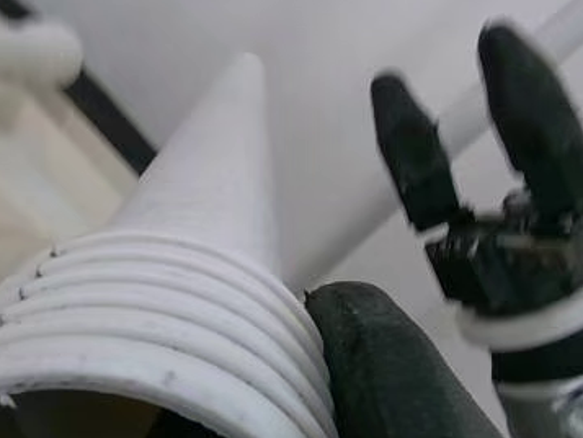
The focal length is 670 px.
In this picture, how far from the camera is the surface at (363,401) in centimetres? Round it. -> 6 centimeters.
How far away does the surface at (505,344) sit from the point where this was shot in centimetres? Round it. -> 28 centimeters.
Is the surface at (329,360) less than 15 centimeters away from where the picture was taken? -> Yes.
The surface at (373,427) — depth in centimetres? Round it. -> 6 centimeters.
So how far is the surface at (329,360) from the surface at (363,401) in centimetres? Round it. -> 1 centimeter.
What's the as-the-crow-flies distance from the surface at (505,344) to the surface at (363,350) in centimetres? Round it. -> 23 centimeters.
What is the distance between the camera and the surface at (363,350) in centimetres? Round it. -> 7 centimeters.
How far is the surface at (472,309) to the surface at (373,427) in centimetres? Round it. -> 25 centimeters.
